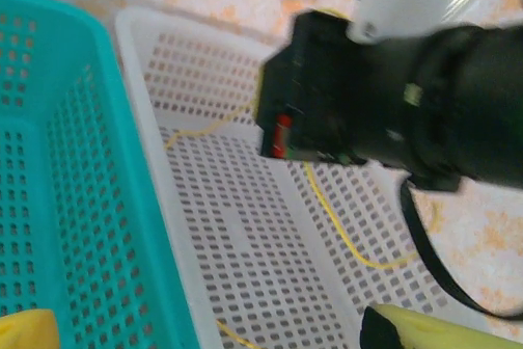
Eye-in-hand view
### Which side of the teal basket at pixel (18, 204) would you tap to send it toward the middle of the picture, right or left?
Left.

### Should a person facing the camera turn right to look at the teal basket at pixel (18, 204)?
Yes.

